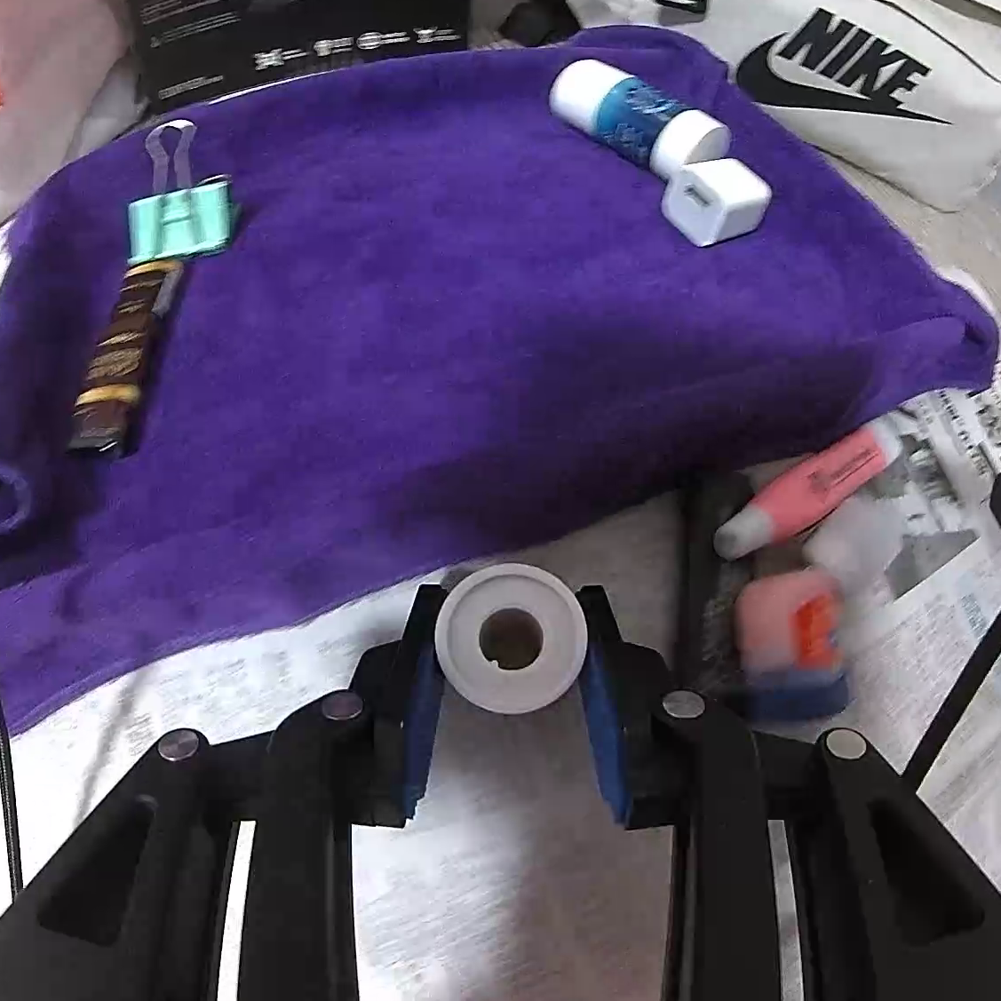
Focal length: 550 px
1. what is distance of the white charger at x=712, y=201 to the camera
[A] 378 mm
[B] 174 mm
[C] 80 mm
B
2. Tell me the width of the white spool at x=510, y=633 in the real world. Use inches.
1.1 in.
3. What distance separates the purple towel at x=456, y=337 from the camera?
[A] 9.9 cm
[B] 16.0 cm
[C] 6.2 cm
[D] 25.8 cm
B
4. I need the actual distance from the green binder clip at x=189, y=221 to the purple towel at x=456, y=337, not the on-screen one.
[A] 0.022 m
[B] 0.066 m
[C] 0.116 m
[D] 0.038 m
C
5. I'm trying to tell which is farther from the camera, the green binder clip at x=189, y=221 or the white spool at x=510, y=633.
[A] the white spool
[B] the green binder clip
B
